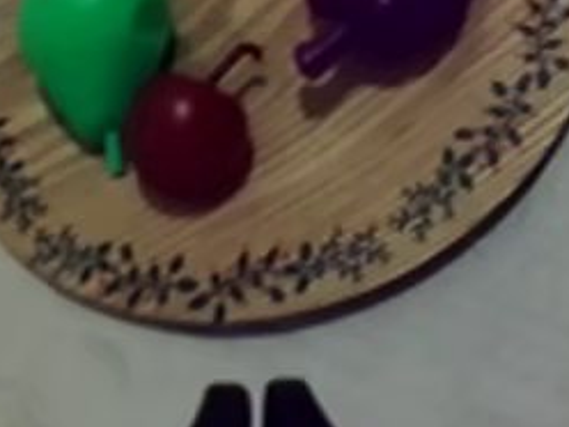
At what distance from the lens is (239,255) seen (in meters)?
0.35

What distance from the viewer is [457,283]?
338mm

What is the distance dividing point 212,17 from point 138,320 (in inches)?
5.58

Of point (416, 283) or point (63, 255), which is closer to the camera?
point (416, 283)

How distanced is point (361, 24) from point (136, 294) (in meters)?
0.14

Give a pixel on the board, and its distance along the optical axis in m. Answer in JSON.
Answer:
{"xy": [471, 173], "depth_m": 0.337}

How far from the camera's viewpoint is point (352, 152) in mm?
362

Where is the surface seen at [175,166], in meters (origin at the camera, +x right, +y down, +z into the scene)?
(-0.042, -0.018, 0.344)

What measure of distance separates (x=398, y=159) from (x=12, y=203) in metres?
0.17

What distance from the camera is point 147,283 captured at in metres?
0.36

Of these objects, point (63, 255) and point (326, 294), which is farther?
point (63, 255)

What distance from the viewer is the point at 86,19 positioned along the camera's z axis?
0.35 m

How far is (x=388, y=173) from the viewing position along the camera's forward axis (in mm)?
350

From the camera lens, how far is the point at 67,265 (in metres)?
0.37

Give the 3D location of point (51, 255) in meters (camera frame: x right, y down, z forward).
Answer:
(-0.101, 0.018, 0.378)

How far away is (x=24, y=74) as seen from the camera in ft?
1.36

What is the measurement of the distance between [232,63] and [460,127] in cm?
9.6
